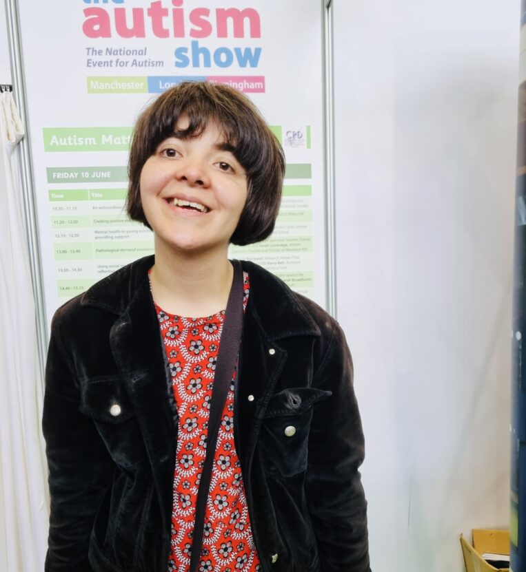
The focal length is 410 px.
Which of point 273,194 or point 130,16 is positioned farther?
point 130,16

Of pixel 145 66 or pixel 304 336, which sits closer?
pixel 304 336

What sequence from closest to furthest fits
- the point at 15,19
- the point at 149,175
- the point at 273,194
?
the point at 149,175, the point at 273,194, the point at 15,19

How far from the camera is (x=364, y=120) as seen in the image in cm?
149

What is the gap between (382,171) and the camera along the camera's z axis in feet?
4.93

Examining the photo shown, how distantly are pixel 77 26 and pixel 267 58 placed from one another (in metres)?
0.66

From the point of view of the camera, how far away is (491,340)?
155 centimetres

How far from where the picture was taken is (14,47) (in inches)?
55.1

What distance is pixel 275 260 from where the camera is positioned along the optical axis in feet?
5.17

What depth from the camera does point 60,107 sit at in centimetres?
144

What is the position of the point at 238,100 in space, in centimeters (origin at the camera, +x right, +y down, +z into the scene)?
(-5, -36, 80)

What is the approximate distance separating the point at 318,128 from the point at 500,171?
2.18 feet

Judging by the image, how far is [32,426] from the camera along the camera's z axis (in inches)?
56.6

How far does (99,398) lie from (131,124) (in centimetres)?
108

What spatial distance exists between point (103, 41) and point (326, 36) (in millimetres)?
777

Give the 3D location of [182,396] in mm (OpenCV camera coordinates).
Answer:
(-153, 211, 789)

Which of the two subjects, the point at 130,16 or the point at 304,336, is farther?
the point at 130,16

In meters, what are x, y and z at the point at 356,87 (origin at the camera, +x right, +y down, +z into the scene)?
(0.33, -0.71, 1.47)

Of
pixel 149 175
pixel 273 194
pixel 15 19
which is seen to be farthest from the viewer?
pixel 15 19

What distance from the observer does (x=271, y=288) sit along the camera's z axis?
2.85 feet

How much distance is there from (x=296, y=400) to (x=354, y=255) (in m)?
0.85

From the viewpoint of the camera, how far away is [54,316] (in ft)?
2.65

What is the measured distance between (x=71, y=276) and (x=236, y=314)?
95cm
